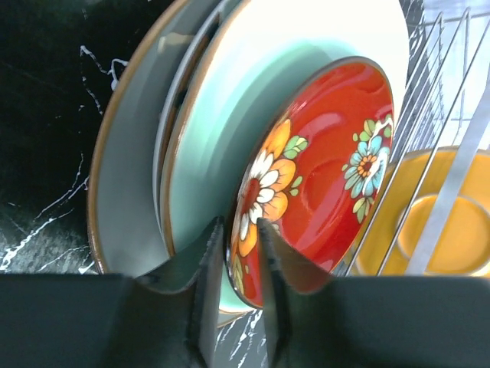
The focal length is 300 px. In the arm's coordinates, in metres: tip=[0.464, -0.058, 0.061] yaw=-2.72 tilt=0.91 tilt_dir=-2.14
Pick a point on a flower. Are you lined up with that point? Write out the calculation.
Flower: at (262, 198)
Spot straight below the gripper: (242, 225)
Offset right in the picture ~ 0.008 m
Offset up in the picture ~ 0.014 m
Picture right, in the arm's axes = (cos(yaw), sin(yaw)) = (cos(-2.72), sin(-2.72)) = (-0.912, -0.409)
Picture up, in the arm's axes = (-sin(yaw), cos(yaw)) = (0.409, -0.912)
Move = offset right * picture right + offset up * picture up = 0.008 * (-0.912, -0.409) + 0.014 * (0.409, -0.912) = (-0.002, -0.016) m
Goal = tip + move = (0.464, -0.058) + (-0.002, -0.016) = (0.462, -0.074) m
Length of the move = sqrt((-0.002)**2 + (-0.016)**2) = 0.016 m
Lined up (within 0.02 m)? 0.016 < 0.02, so yes
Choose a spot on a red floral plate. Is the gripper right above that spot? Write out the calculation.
Red floral plate: at (314, 175)
Spot straight below the gripper: (242, 225)
Offset right in the picture ~ 0.057 m
Offset up in the picture ~ 0.013 m
Picture right, in the arm's axes = (cos(yaw), sin(yaw)) = (cos(-2.72), sin(-2.72)) = (-0.912, -0.409)
Picture up, in the arm's axes = (-sin(yaw), cos(yaw)) = (0.409, -0.912)
Move = offset right * picture right + offset up * picture up = 0.057 * (-0.912, -0.409) + 0.013 * (0.409, -0.912) = (-0.047, -0.035) m
Goal = tip + move = (0.464, -0.058) + (-0.047, -0.035) = (0.417, -0.093) m
Length of the move = sqrt((-0.047)**2 + (-0.035)**2) = 0.059 m
Lined up (within 0.02 m)? 0.059 >= 0.02, so no
